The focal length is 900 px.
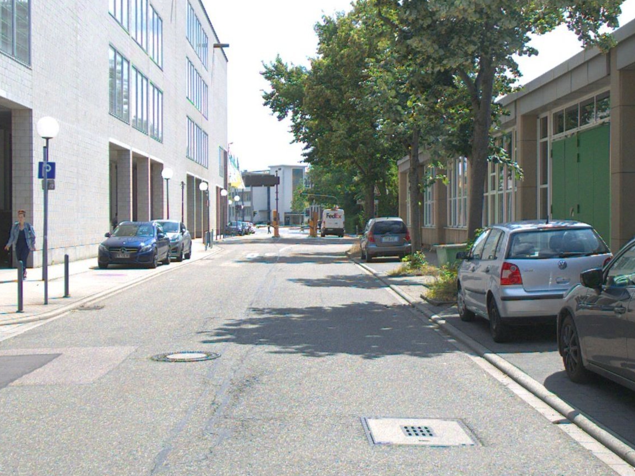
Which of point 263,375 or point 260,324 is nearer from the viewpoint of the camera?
point 263,375

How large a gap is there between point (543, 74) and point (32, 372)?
16.4 meters

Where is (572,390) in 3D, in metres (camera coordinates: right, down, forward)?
(2.31, 1.31, 8.11)

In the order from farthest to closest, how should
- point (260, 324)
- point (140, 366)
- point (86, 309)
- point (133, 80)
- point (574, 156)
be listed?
point (133, 80), point (574, 156), point (86, 309), point (260, 324), point (140, 366)

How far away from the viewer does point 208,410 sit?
7.40 meters

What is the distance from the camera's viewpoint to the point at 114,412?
24.4 ft

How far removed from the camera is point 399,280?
22.9 metres

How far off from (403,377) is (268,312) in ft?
21.9

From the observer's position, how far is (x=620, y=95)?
17.3 m

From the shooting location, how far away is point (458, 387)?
8.50 m

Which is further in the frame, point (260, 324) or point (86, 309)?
point (86, 309)

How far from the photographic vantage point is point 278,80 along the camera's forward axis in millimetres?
70450

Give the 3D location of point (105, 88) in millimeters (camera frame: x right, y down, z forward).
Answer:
(-9125, -6153, 38632)

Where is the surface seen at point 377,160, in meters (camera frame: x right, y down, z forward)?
(2.64, -3.28, 39.44)

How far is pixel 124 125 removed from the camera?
1684 inches

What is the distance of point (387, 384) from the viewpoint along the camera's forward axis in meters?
8.70

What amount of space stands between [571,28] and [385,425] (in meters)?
9.23

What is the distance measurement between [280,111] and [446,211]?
34.8 metres

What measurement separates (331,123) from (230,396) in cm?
2939

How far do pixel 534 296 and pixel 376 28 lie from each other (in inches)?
342

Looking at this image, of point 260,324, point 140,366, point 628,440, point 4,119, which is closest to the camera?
point 628,440

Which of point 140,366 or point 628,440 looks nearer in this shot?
point 628,440

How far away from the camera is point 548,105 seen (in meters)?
22.8
